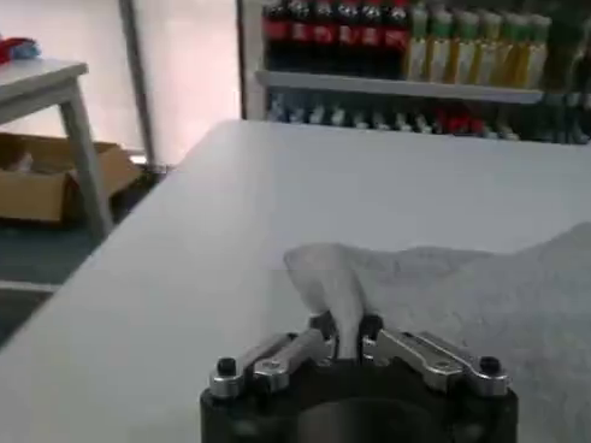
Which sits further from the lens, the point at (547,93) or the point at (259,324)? the point at (547,93)
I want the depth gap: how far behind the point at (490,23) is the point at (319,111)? 25.1 cm
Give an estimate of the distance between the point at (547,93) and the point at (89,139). 129.4 cm
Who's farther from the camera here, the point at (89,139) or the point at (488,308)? the point at (89,139)
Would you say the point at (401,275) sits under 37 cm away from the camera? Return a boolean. true
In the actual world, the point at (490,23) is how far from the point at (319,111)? 58.3 cm
